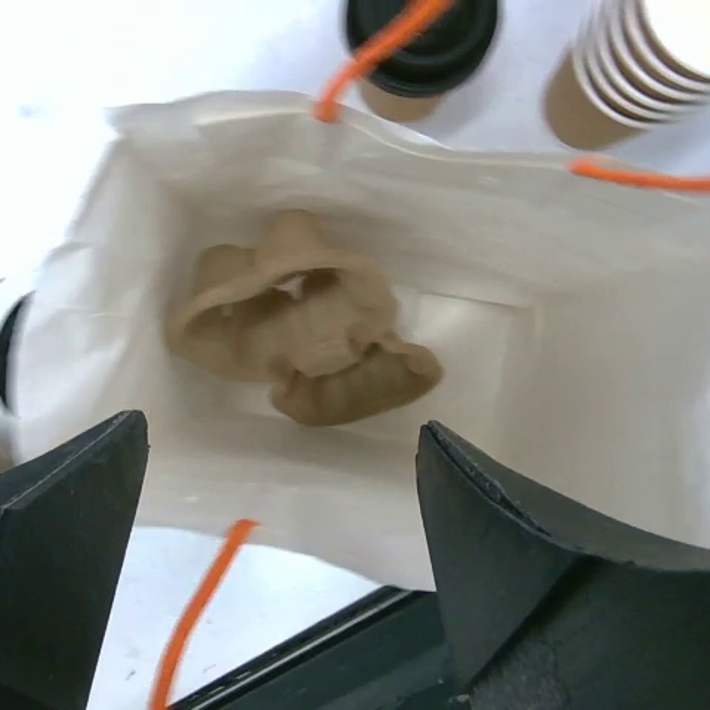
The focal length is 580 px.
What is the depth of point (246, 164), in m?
0.206
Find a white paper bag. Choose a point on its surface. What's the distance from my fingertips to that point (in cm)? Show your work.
Where the fingertips would meet: at (279, 428), depth ≈ 14.9 cm
White paper bag: at (595, 317), depth ≈ 27.9 cm
Forward = object depth - fingertip depth = 27.9 - 14.9 = 13.0 cm
Right of the fingertips ≈ 14.8 cm
Down from the fingertips ≈ -3.8 cm
Straight-line distance = √(forward² + right² + down²) = √(13.0² + 14.8² + (-3.8)²) = 20.1 cm
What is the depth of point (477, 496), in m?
0.096
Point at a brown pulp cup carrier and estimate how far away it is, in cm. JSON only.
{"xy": [303, 302], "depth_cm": 31.5}
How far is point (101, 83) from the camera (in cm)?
42.2
